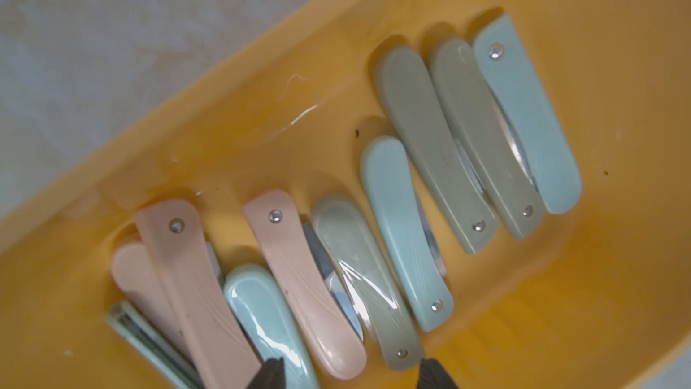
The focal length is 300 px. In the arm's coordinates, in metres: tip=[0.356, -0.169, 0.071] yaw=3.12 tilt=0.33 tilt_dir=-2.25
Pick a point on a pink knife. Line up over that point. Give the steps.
Pink knife: at (312, 299)
Going straight down, the gripper lands at: (319, 289)
Error right in the picture ~ -0.004 m
Error up in the picture ~ -0.004 m
Picture right, in the arm's axes = (cos(yaw), sin(yaw)) = (cos(3.12), sin(3.12)) = (-1.000, 0.022)
Picture up, in the arm's axes = (-sin(yaw), cos(yaw)) = (-0.022, -1.000)
Move = error right * picture right + error up * picture up = -0.004 * (-1.000, 0.022) + (-0.004) * (-0.022, -1.000) = (0.004, 0.004) m
New position = tip + move = (0.356, -0.169) + (0.004, 0.004) = (0.360, -0.165) m
Distance to move = sqrt(0.004**2 + 0.004**2) = 0.006 m
Lined up before moving (within 0.02 m)? 0.006 < 0.02, so yes
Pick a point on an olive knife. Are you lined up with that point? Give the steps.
Olive knife: at (372, 284)
Going straight down, the gripper lands at: (319, 289)
Error right in the picture ~ 0.024 m
Error up in the picture ~ 0.001 m
Picture right, in the arm's axes = (cos(yaw), sin(yaw)) = (cos(3.12), sin(3.12)) = (-1.000, 0.022)
Picture up, in the arm's axes = (-sin(yaw), cos(yaw)) = (-0.022, -1.000)
Move = error right * picture right + error up * picture up = 0.024 * (-1.000, 0.022) + 0.001 * (-0.022, -1.000) = (-0.024, 0.000) m
New position = tip + move = (0.356, -0.169) + (-0.024, 0.000) = (0.332, -0.169) m
Distance to move = sqrt((-0.024)**2 + 0.000**2) = 0.024 m
Lined up (within 0.02 m)? 0.024 >= 0.02, so no
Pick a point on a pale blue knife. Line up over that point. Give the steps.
Pale blue knife: at (275, 341)
Going straight down, the gripper lands at: (319, 289)
Error right in the picture ~ -0.022 m
Error up in the picture ~ -0.020 m
Picture right, in the arm's axes = (cos(yaw), sin(yaw)) = (cos(3.12), sin(3.12)) = (-1.000, 0.022)
Picture up, in the arm's axes = (-sin(yaw), cos(yaw)) = (-0.022, -1.000)
Move = error right * picture right + error up * picture up = -0.022 * (-1.000, 0.022) + (-0.020) * (-0.022, -1.000) = (0.022, 0.020) m
New position = tip + move = (0.356, -0.169) + (0.022, 0.020) = (0.378, -0.149) m
Distance to move = sqrt(0.022**2 + 0.020**2) = 0.030 m
Lined up before moving (within 0.02 m)? 0.030 >= 0.02, so no
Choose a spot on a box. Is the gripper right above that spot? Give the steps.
Box: at (601, 5)
Going straight down, the gripper lands at: (319, 289)
Error right in the picture ~ 0.095 m
Error up in the picture ~ 0.106 m
Picture right, in the arm's axes = (cos(yaw), sin(yaw)) = (cos(3.12), sin(3.12)) = (-1.000, 0.022)
Picture up, in the arm's axes = (-sin(yaw), cos(yaw)) = (-0.022, -1.000)
Move = error right * picture right + error up * picture up = 0.095 * (-1.000, 0.022) + 0.106 * (-0.022, -1.000) = (-0.097, -0.104) m
New position = tip + move = (0.356, -0.169) + (-0.097, -0.104) = (0.259, -0.273) m
Distance to move = sqrt((-0.097)**2 + (-0.104)**2) = 0.142 m
Lined up (within 0.02 m)? 0.142 >= 0.02, so no
